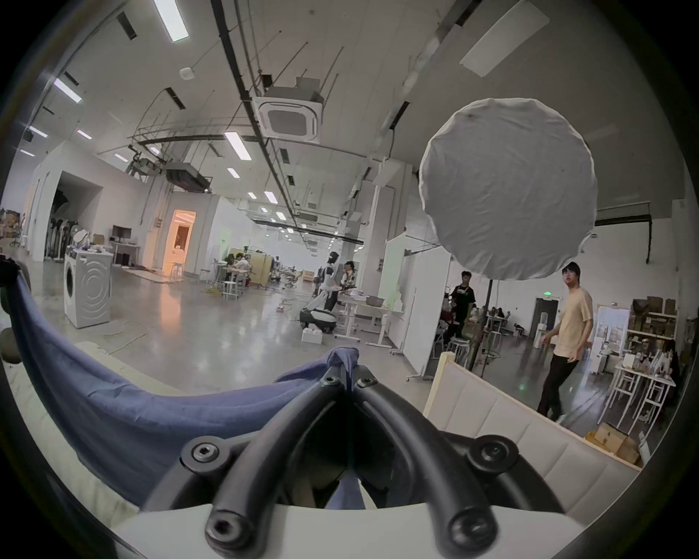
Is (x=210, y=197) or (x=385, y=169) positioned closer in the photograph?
(x=385, y=169)

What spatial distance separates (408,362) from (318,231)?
5.803 meters

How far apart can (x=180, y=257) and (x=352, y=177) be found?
6.715m

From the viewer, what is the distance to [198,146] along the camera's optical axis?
467.5 centimetres

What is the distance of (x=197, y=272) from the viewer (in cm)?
553.5

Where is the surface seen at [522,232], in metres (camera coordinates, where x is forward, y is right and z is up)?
(0.653, 0.725, 0.200)

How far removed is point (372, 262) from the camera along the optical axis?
18.843 feet

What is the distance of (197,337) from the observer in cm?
222.0

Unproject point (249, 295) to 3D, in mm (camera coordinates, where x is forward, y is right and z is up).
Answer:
(5567, -2911, -453)

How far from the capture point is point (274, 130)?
8.775 ft

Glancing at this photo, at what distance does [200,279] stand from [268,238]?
2762mm

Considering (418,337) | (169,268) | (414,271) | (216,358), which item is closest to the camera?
(216,358)

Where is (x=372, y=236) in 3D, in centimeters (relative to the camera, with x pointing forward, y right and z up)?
(580.9, 66.3, 123.4)

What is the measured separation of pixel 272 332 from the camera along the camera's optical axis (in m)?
3.257

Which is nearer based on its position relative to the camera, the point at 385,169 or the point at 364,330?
the point at 385,169

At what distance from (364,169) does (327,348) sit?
17.925ft

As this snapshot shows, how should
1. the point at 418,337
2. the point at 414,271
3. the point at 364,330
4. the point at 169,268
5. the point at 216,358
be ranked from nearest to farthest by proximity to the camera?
the point at 216,358 < the point at 418,337 < the point at 414,271 < the point at 364,330 < the point at 169,268

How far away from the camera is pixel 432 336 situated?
2368mm

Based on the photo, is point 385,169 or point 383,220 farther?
point 383,220

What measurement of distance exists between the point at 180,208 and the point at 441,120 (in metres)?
8.239

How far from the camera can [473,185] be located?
66.8 cm

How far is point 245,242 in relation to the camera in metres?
6.745

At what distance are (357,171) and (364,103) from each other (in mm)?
2876
